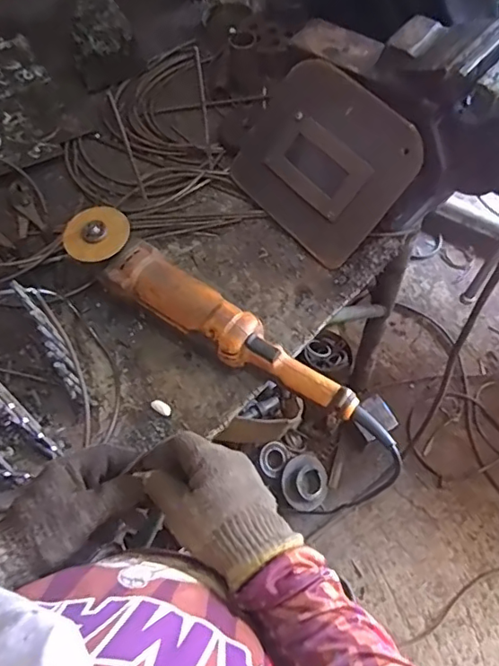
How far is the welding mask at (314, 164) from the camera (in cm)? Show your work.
Opposite edges: (374, 96), (274, 220)
Physical size ≈ 19.9 cm
Size in the image = sqrt((374 - 274)^2 + (220 - 96)^2) = 159 px
Focal length ≈ 530 px
Depth = focal length * physical size / size in the image = 530 * 19.9 / 159 = 66.3 cm
